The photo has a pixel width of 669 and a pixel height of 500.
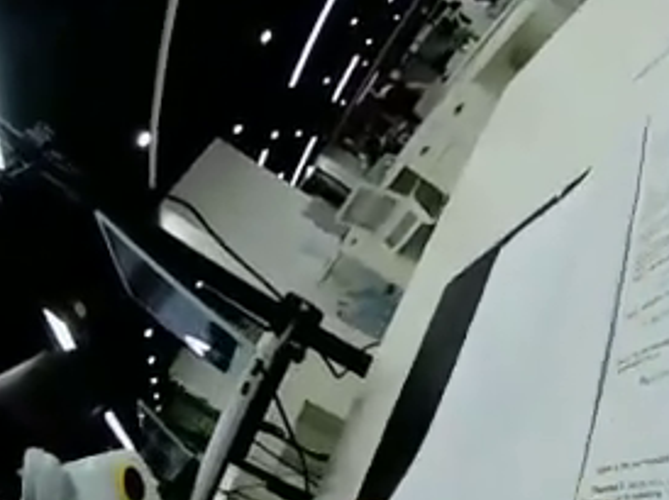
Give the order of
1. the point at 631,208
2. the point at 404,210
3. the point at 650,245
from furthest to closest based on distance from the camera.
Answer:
the point at 404,210, the point at 631,208, the point at 650,245

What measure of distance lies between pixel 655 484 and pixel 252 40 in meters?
5.202

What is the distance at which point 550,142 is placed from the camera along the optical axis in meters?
0.480

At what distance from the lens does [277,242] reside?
4632mm

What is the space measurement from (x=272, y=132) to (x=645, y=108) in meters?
5.609

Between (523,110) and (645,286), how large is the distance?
585 mm

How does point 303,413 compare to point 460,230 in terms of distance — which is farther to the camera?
point 303,413

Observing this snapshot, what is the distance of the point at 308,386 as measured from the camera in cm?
207.9

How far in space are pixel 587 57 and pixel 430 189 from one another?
2.778 metres

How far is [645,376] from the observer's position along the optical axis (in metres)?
0.154

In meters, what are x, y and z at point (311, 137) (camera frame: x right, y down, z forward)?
(-0.294, -1.247, 5.715)

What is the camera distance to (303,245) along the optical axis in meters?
4.629

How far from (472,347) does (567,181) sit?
15.0 centimetres

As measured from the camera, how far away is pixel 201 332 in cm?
64.5

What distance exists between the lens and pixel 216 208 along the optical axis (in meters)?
4.778

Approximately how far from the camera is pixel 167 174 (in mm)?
5055

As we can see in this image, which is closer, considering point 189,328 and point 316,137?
point 189,328

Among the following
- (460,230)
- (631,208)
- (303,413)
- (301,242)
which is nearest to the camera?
(631,208)

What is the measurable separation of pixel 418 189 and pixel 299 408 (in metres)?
1.771

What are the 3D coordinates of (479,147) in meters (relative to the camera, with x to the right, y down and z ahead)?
(0.246, -0.181, 0.860)

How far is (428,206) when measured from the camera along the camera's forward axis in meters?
3.275

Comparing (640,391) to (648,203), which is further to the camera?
(648,203)

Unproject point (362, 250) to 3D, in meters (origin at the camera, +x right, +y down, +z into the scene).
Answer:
(0.201, 0.000, 3.708)
